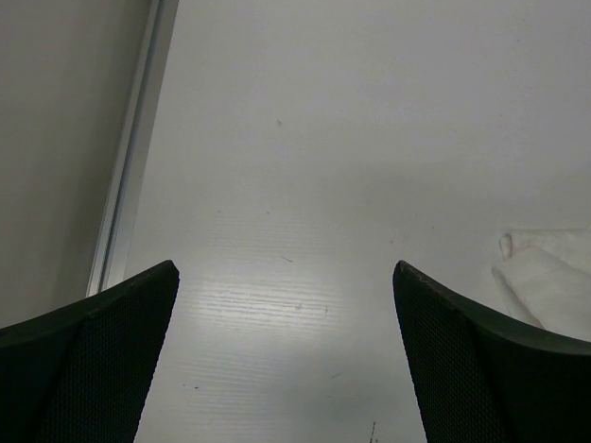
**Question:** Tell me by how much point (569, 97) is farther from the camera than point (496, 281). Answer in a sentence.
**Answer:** The difference in camera distance, point (569, 97) minus point (496, 281), is 6.8 cm.

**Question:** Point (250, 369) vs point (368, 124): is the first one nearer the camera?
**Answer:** yes

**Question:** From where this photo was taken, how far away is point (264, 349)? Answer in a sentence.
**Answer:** Measured from the camera, point (264, 349) is 37.3 cm away.

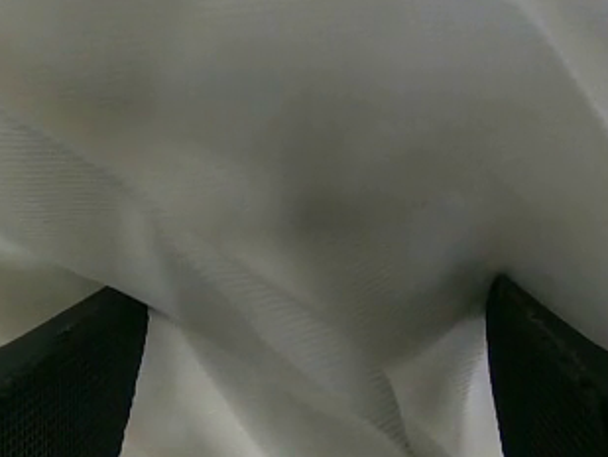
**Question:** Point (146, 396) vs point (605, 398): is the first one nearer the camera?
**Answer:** no

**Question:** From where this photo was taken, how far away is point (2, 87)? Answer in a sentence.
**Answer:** Measured from the camera, point (2, 87) is 13.5 cm away.

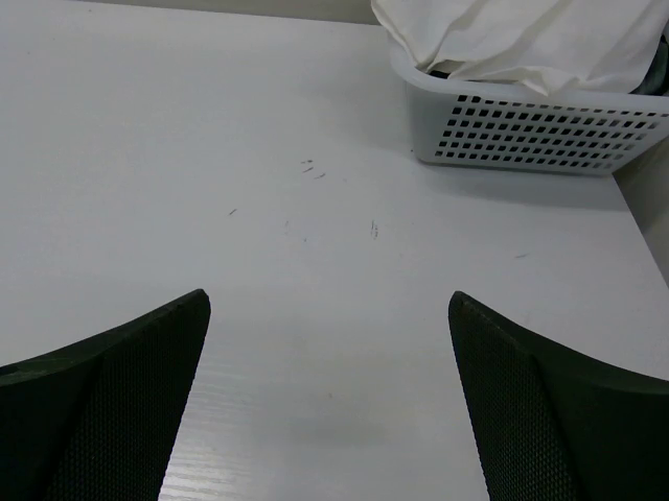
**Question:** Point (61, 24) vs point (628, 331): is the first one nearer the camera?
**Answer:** no

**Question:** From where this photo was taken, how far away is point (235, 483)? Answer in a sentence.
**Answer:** Measured from the camera, point (235, 483) is 21.9 cm away.

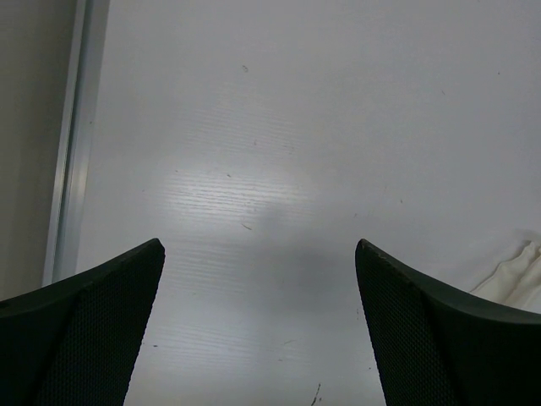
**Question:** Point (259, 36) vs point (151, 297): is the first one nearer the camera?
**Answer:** no

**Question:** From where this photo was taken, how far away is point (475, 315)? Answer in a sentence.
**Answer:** Measured from the camera, point (475, 315) is 6.6 cm away.

